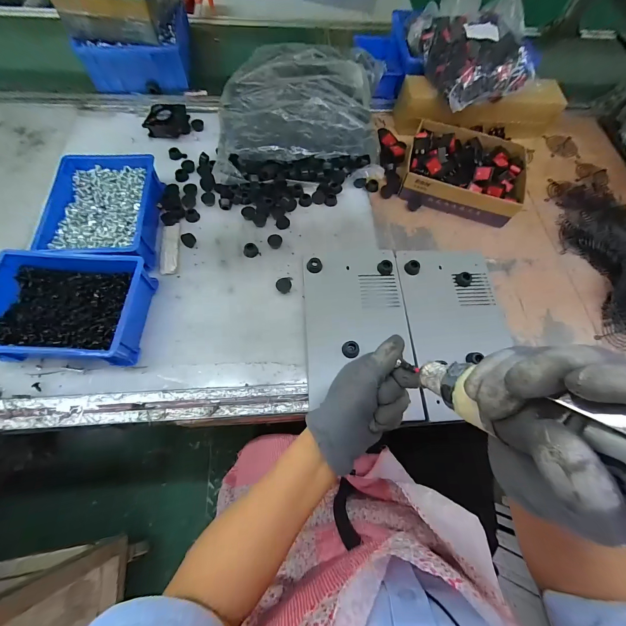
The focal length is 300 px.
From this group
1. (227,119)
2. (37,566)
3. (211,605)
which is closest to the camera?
(211,605)

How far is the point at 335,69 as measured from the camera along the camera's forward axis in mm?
574

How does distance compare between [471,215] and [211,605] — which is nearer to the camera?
[211,605]

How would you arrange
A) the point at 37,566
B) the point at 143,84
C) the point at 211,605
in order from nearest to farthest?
the point at 211,605
the point at 143,84
the point at 37,566

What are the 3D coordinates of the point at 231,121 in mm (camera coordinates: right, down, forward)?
(-151, -354, 550)

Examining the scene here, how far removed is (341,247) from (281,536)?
415 mm

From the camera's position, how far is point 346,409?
0.920 feet

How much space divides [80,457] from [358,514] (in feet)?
3.66

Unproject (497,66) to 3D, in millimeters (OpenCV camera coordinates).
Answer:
(325, -434, 522)

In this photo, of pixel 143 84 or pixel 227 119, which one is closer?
pixel 227 119

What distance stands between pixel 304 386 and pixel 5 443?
1.17 metres

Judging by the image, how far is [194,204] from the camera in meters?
0.54

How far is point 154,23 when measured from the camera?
0.56 metres

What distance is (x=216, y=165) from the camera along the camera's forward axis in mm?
528

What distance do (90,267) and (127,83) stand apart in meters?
0.47

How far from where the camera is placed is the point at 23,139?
58.6cm

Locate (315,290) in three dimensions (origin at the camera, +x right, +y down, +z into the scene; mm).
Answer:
(5, -36, 474)

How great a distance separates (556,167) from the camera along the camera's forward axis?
2.025 ft

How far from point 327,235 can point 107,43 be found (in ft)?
1.89

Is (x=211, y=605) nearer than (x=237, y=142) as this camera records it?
Yes

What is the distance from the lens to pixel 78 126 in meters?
0.61

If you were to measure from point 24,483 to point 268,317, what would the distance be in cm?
115.6

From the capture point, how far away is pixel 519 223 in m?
0.55
